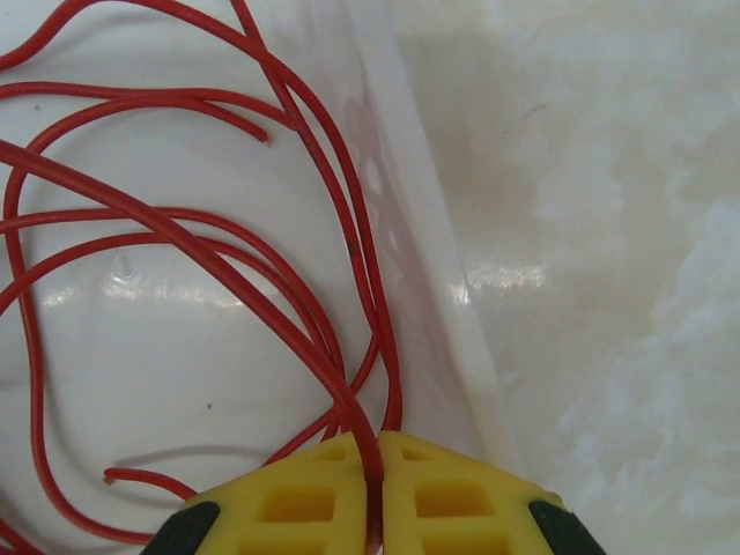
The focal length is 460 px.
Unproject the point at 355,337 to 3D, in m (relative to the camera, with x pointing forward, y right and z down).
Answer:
(0.136, -0.004, 0.016)

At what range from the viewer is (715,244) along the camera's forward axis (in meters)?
0.143

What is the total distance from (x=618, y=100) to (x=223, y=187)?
11.9 centimetres

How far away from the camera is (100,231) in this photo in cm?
12.9

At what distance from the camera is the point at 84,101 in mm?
124

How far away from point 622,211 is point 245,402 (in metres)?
0.130

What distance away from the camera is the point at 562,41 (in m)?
0.132

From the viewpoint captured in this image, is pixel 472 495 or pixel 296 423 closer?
pixel 472 495

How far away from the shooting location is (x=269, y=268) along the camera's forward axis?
0.133 m

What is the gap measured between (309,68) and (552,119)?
0.073 m

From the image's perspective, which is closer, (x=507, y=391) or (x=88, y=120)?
(x=88, y=120)

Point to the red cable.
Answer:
(208, 256)

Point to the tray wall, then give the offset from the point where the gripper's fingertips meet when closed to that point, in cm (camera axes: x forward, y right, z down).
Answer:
[416, 231], offset (4.3, 1.3, -5.0)

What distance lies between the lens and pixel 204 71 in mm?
124

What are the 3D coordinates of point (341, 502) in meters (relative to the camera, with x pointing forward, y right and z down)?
(0.064, -0.004, 0.031)

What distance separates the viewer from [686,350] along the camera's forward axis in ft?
0.483

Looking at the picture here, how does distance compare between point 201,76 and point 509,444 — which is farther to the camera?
point 509,444

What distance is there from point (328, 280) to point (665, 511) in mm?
141

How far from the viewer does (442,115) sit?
133 millimetres
